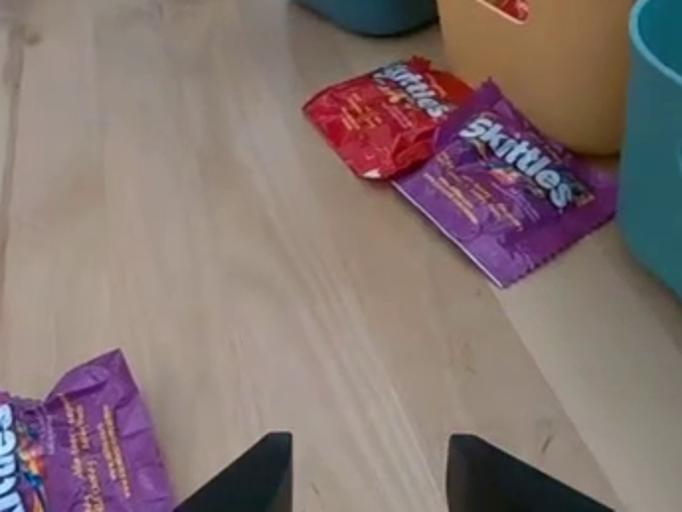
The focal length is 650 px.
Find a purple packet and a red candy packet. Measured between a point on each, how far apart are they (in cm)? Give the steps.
Purple packet: at (58, 491), depth ~ 19.2 cm
Red candy packet: at (378, 113), depth ~ 30.1 cm
Gap in the image plane ~ 18.5 cm
Depth gap = 30.1 - 19.2 = 10.9 cm
Straight-line distance = sqrt(gap in the image plane**2 + depth gap**2) = sqrt(18.5**2 + 10.9**2) = 21.5 cm
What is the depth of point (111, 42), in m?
0.406
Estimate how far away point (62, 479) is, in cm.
19.4
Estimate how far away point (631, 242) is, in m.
0.230
